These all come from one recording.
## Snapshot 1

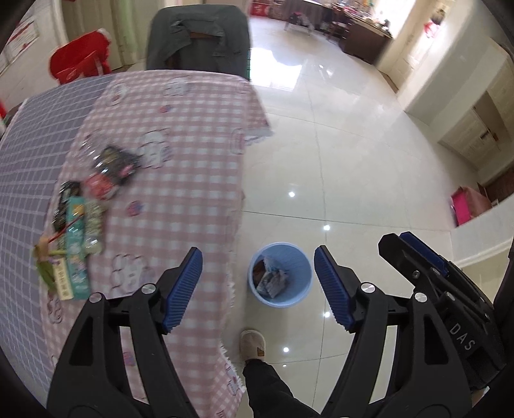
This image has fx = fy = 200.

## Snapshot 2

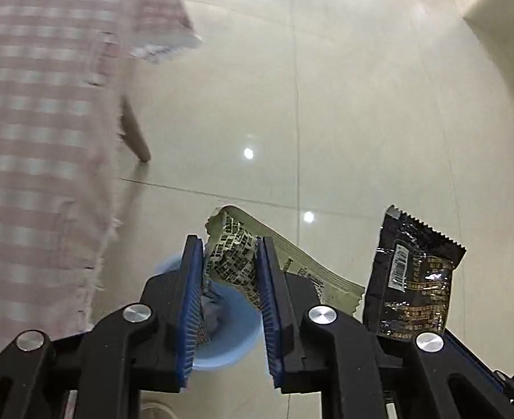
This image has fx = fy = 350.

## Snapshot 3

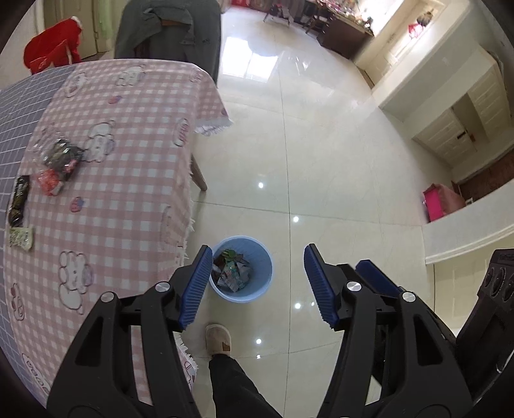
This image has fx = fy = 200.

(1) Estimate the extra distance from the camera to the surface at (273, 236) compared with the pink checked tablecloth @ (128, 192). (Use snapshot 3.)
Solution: Approximately 802 millimeters
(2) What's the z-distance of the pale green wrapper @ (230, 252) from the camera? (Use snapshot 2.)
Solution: Approximately 136 millimeters
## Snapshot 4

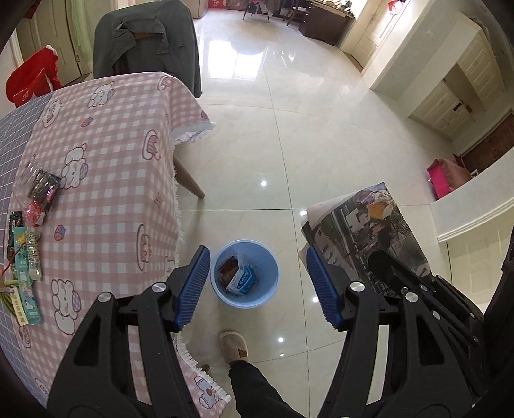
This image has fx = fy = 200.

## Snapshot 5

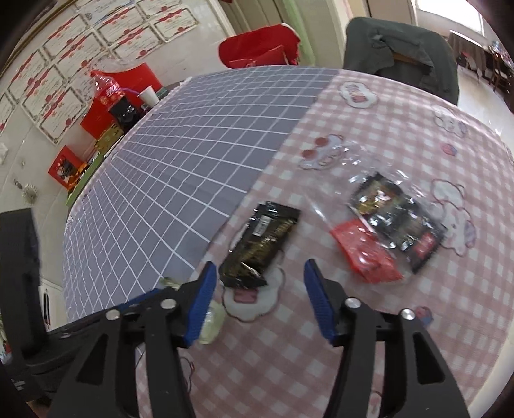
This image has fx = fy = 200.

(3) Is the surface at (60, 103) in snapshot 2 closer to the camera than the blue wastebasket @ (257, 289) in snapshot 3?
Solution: Yes
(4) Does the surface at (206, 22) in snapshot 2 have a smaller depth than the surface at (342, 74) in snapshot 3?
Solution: Yes
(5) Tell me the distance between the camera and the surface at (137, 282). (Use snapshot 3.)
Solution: Approximately 183 millimeters
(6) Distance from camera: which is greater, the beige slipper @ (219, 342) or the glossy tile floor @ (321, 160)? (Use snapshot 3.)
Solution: The glossy tile floor
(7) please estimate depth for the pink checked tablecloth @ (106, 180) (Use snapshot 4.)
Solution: Approximately 211 millimeters
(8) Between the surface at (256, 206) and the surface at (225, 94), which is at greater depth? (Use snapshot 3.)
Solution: The surface at (225, 94)
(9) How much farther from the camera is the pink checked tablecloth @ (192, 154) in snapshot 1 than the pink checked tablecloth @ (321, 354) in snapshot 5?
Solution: 168 millimeters
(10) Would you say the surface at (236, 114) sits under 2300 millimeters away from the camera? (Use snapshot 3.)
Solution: Yes
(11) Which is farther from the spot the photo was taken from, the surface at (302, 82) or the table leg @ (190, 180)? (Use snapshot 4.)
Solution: The surface at (302, 82)
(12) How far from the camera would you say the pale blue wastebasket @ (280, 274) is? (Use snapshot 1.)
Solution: Approximately 830 millimeters
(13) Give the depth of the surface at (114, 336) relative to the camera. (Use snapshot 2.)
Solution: Approximately 67 millimeters
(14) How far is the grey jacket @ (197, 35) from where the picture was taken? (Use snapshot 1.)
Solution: Approximately 686 millimeters
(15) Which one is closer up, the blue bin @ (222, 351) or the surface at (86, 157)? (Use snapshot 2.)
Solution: The surface at (86, 157)
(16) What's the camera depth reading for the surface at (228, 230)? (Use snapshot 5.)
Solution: Approximately 203 millimeters
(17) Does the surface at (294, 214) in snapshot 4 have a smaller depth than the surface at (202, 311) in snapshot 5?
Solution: No
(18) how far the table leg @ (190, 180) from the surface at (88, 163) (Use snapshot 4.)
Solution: Approximately 507 millimeters
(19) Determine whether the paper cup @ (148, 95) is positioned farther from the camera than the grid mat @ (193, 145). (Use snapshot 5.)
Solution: Yes
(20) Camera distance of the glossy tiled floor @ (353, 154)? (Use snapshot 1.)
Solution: Approximately 1345 millimeters
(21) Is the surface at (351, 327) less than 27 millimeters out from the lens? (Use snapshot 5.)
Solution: No
